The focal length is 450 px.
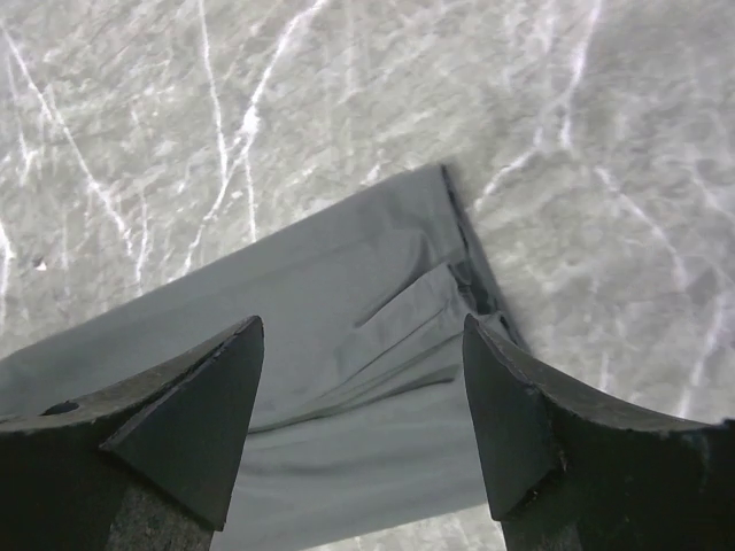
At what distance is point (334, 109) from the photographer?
312 mm

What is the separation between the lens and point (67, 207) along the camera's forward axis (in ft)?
1.246

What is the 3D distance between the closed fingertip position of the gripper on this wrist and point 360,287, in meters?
0.159

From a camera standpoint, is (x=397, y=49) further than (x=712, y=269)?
Yes

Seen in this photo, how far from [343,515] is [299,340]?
0.416 feet

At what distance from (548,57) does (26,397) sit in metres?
0.496

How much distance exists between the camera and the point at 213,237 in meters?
0.340

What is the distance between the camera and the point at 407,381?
30.0 centimetres

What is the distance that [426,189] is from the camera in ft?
0.968

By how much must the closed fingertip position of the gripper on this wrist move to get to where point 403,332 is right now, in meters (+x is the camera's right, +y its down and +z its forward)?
(0.024, 0.021, 0.151)

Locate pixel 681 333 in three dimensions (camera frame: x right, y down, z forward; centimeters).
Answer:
(17.5, 3.5, 25.6)

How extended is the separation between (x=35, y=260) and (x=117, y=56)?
7.43 inches

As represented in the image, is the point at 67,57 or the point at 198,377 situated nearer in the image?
the point at 198,377

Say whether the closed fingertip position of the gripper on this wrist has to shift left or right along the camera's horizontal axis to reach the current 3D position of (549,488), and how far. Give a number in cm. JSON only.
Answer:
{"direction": "right", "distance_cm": 3.4}

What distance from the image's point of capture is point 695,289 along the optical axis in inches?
9.97

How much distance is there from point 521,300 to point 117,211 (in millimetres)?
320

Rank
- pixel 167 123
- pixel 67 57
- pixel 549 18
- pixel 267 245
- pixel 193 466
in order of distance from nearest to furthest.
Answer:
pixel 193 466
pixel 549 18
pixel 267 245
pixel 167 123
pixel 67 57

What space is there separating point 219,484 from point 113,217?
0.326 meters

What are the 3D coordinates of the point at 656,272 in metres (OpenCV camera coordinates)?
(0.162, 0.000, 0.259)

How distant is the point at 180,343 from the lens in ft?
1.148

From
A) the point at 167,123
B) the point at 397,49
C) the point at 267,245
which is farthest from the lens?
the point at 167,123

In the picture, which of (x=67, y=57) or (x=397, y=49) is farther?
(x=67, y=57)

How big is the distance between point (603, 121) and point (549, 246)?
0.261 feet

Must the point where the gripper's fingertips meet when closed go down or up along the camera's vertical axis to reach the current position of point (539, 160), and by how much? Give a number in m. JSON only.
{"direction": "up", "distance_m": 0.088}

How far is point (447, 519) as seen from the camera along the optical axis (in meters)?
0.294

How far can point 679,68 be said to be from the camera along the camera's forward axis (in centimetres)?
25.4

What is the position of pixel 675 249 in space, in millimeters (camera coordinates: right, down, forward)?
(171, -13, 256)
